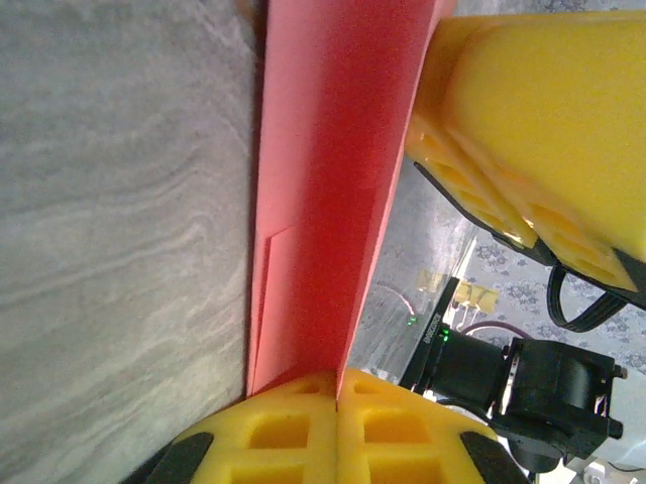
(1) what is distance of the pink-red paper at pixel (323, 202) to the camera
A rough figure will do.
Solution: The pink-red paper at pixel (323, 202) sits about 0.07 m away.
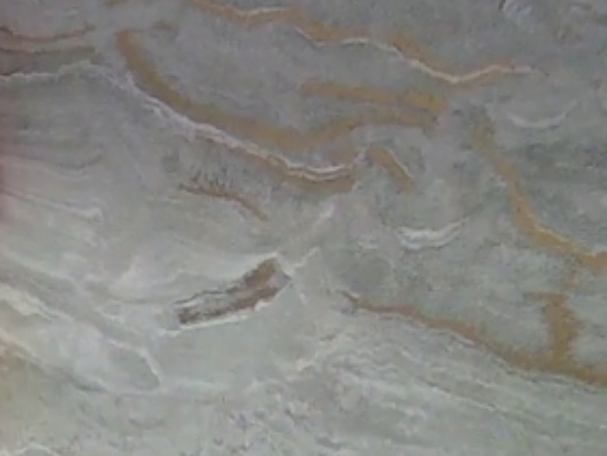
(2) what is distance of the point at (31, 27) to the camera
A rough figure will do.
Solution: The point at (31, 27) sits about 0.16 m away.
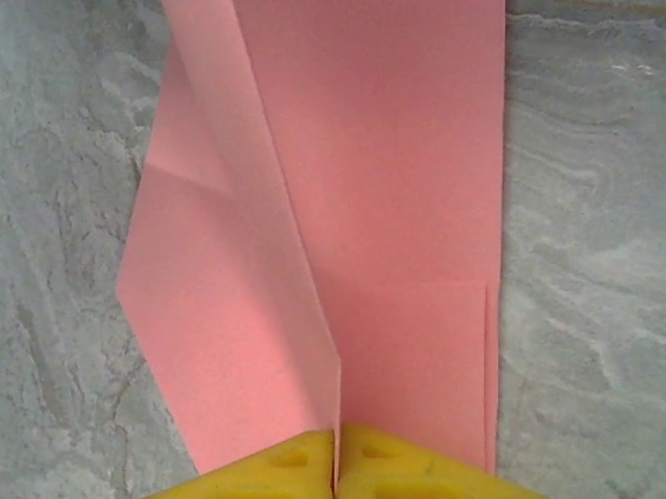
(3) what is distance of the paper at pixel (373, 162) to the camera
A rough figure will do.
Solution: The paper at pixel (373, 162) sits about 0.11 m away.
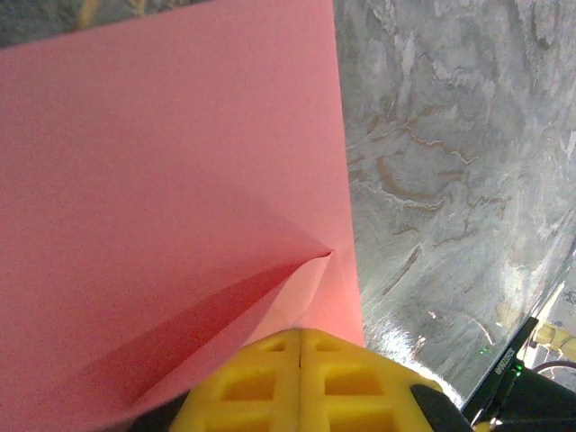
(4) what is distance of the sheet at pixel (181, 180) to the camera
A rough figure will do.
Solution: The sheet at pixel (181, 180) sits about 0.06 m away.
